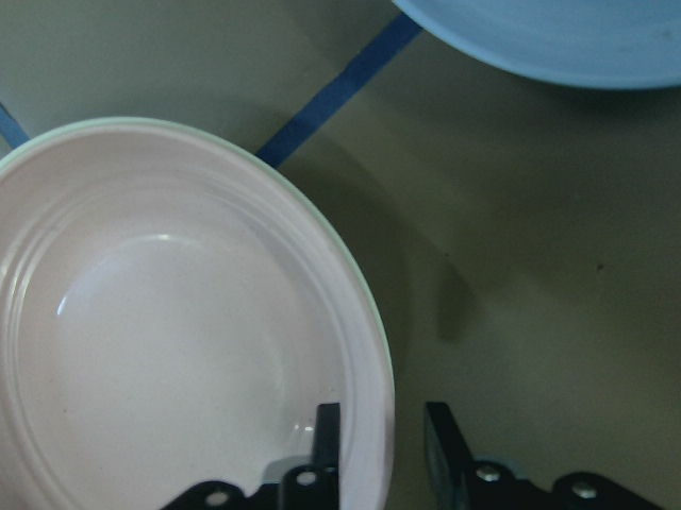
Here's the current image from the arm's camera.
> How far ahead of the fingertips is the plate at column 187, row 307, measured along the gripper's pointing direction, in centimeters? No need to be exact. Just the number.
5
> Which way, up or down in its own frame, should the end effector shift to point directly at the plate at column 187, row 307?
up
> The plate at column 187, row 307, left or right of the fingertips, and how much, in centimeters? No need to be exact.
left 8
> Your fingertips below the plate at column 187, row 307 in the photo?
yes
